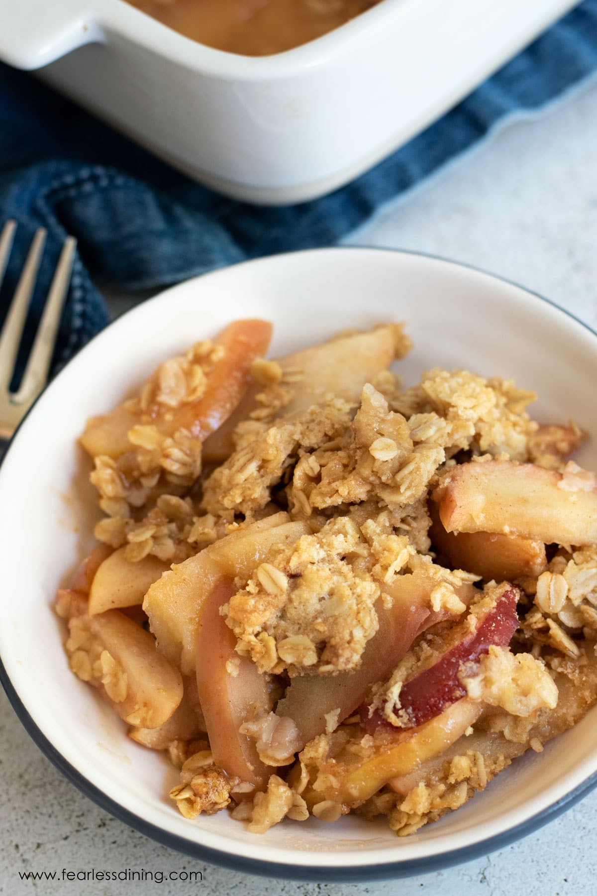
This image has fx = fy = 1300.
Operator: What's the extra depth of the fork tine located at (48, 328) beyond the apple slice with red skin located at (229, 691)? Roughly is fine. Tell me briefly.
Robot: About 10 cm.
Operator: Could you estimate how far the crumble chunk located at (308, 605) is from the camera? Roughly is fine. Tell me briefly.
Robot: That's 28 cm.
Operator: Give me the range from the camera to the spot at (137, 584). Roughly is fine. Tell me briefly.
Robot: Roughly 30 cm from the viewpoint.
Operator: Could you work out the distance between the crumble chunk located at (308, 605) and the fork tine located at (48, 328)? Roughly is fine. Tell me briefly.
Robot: It comes to 14 cm.
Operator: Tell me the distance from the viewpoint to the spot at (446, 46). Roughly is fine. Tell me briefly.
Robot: That's 37 cm.
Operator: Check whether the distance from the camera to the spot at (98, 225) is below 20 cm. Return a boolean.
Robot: false
